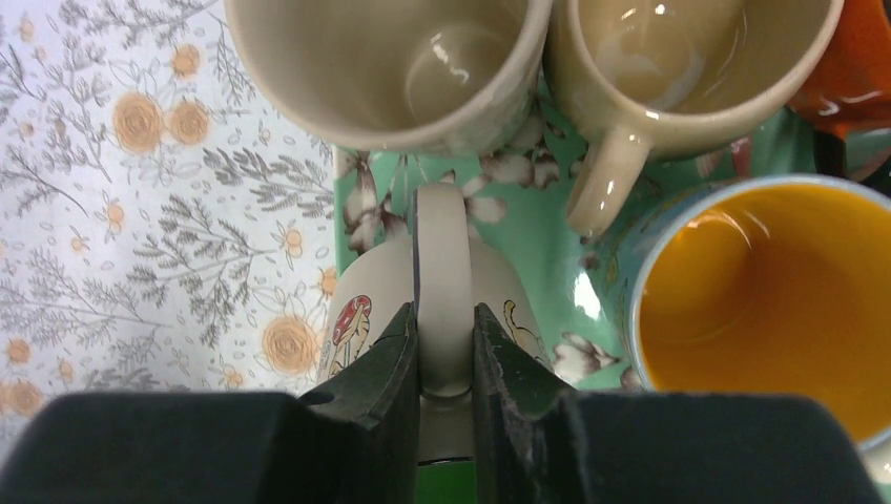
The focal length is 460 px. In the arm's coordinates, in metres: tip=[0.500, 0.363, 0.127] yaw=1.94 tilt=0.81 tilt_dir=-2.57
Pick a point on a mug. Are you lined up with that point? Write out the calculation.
Mug: at (672, 72)
Going straight down, the gripper lands at: (491, 271)
Error right in the image ≈ 0.094 m
Error up in the image ≈ 0.103 m
Image right, in the arm's axes = (cos(yaw), sin(yaw)) = (cos(1.94), sin(1.94)) = (-0.361, 0.933)
Image up, in the arm's axes = (-sin(yaw), cos(yaw)) = (-0.933, -0.361)
Move = error right × image right + error up × image up = 0.094 × (-0.361, 0.933) + 0.103 × (-0.933, -0.361) = (-0.130, 0.051) m
New position = tip + move = (0.500, 0.363) + (-0.130, 0.051) = (0.370, 0.414) m
Distance to move = √((-0.130)² + 0.051²) = 0.140 m
Lined up (within 0.02 m)? 0.140 ≥ 0.02, so no
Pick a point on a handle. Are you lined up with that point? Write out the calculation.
Handle: at (614, 162)
Going straight down, the gripper lands at: (491, 271)
Error right in the image ≈ 0.056 m
Error up in the image ≈ 0.051 m
Image right, in the arm's axes = (cos(yaw), sin(yaw)) = (cos(1.94), sin(1.94)) = (-0.361, 0.933)
Image up, in the arm's axes = (-sin(yaw), cos(yaw)) = (-0.933, -0.361)
Move = error right × image right + error up × image up = 0.056 × (-0.361, 0.933) + 0.051 × (-0.933, -0.361) = (-0.068, 0.034) m
New position = tip + move = (0.500, 0.363) + (-0.068, 0.034) = (0.432, 0.397) m
Distance to move = √((-0.068)² + 0.034²) = 0.076 m
Lined up (within 0.02 m)? 0.076 ≥ 0.02, so no
